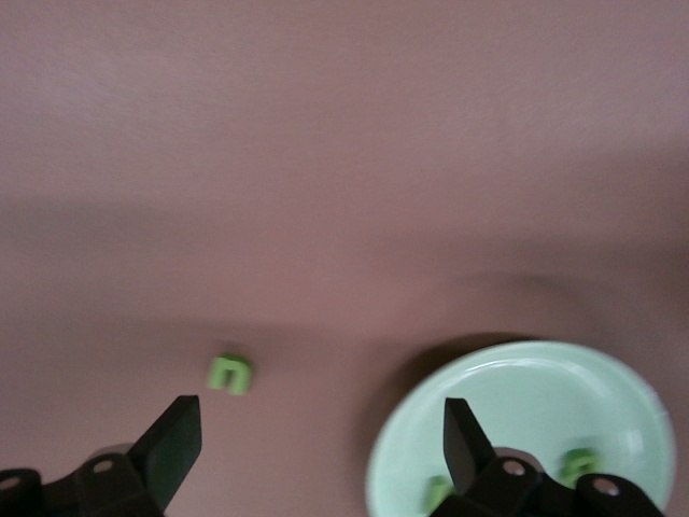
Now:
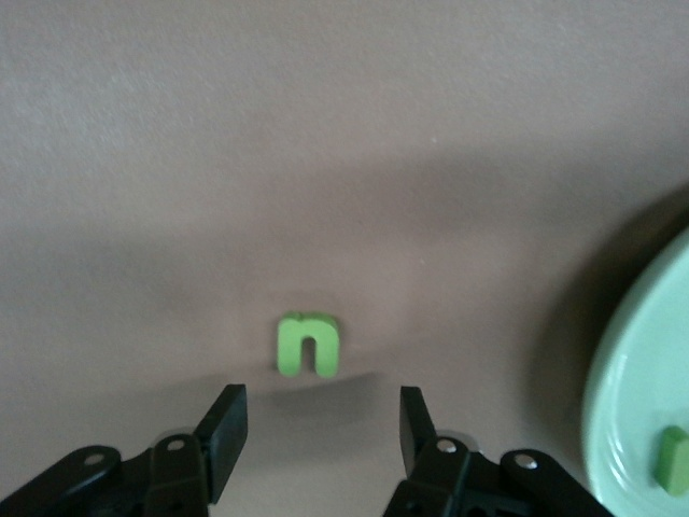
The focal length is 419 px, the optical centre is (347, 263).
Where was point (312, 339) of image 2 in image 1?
[233, 371]
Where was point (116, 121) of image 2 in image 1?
[157, 229]
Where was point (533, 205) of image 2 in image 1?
[375, 328]
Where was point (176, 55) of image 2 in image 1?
[198, 206]
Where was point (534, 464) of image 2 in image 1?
on the gripper
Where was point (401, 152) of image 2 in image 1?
[306, 283]
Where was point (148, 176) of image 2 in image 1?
[166, 261]
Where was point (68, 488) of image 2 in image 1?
on the gripper
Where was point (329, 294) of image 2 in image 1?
[250, 348]
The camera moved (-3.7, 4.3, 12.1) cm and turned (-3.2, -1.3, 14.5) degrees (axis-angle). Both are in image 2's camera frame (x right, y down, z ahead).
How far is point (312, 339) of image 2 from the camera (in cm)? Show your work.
In image 1: (233, 371)
Lens distortion: small
Without the rotation = (233, 371) rotated by (3.2, 1.3, -14.5) degrees = (272, 369)
Shift in x = 272 - 312 = -40 px
Pixels from centre = 272 - 347 = -75 px
Depth = (focal length * move right - pixels from centre * move ahead) / shift = (419 * (-3.7) - (-75) * 12.1) / (-40) = (-1550.3 - (-907.5)) / (-40) = -642.8 / (-40) = 16.1 cm
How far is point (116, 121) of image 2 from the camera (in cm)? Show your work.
In image 1: (157, 229)
Lens distortion: small
Without the rotation = (157, 229) rotated by (3.2, 1.3, -14.5) degrees = (162, 253)
Shift in y = 253 - 121 = 132 px
Pixels from centre = 253 - 263 = -10 px
Depth = (focal length * move down - pixels from centre * move ahead) / shift = (419 * 4.3 - (-10) * 12.1) / 132 = (1801.7 - (-121)) / 132 = 1922.7 / 132 = 14.6 cm
